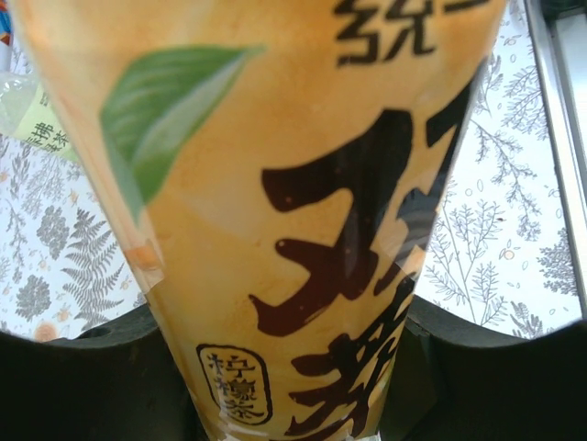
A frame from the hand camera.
<question>From where this photo was taken, how far away is the surface at (39, 337) (centimetres)? A rough figure will do. Reply in plain English.</question>
<answer>The photo places the surface at (39, 337) at a depth of 46 cm.</answer>
<question>From where this photo was taken, how far away is the amber bottle @ (303, 230) (centimetres)? A rough figure will do. Reply in plain English.</question>
<answer>The photo places the amber bottle @ (303, 230) at a depth of 5 cm.</answer>
<question>From where this photo was taken, how far away is the green bottle @ (28, 115) (centimetres)? A rough figure will do. Reply in plain English.</question>
<answer>The photo places the green bottle @ (28, 115) at a depth of 28 cm.</answer>
<question>From where this photo was taken, how far away is the surface at (73, 415) (centimetres)? A rough figure will do. Reply in plain English.</question>
<answer>The photo places the surface at (73, 415) at a depth of 5 cm.</answer>
<question>From where this photo was taken, how far away is the surface at (237, 266) (centimetres)? A rough figure will do. Reply in plain English.</question>
<answer>The photo places the surface at (237, 266) at a depth of 6 cm.</answer>
